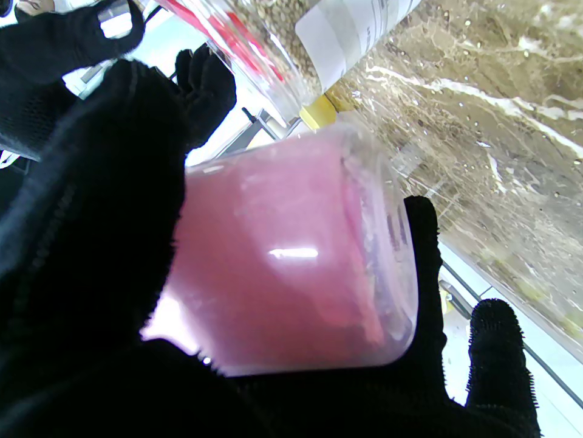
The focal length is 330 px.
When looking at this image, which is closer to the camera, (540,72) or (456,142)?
(540,72)

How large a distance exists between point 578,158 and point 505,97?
4.4cm

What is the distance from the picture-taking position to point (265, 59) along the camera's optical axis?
0.12m

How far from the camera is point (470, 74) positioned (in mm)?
167

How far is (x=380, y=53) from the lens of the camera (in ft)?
0.75

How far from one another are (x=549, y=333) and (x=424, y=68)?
0.39m

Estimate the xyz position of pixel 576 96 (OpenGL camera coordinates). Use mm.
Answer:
(111, 48, -123)

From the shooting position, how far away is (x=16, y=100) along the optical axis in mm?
168

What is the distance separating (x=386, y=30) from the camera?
0.14 m

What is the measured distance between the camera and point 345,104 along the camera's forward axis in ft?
1.26

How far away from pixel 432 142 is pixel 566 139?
0.13 m

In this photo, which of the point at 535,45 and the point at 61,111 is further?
the point at 61,111

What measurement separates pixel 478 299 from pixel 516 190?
0.44m

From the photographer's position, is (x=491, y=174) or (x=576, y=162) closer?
(x=576, y=162)

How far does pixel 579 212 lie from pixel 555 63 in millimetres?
96

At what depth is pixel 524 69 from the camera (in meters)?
0.14

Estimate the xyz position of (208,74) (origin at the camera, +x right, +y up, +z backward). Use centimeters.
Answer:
(-4.9, 8.6, -20.3)

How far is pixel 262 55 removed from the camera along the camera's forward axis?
0.12 m

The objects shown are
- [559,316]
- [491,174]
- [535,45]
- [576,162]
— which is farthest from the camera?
[559,316]

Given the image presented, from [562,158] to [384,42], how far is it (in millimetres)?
126

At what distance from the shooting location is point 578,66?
114mm

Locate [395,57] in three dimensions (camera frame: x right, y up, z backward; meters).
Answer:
(0.068, 0.105, -0.215)

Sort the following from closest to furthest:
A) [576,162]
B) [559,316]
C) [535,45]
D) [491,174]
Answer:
[535,45] < [576,162] < [491,174] < [559,316]
